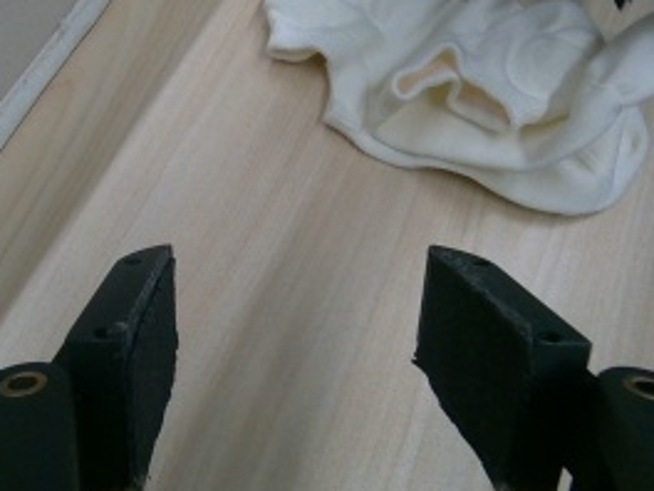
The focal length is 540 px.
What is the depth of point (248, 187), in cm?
18.6
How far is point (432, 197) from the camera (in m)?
0.188
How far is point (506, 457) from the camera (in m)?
0.075
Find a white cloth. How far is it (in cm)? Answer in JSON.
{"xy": [484, 88], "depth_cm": 18.1}
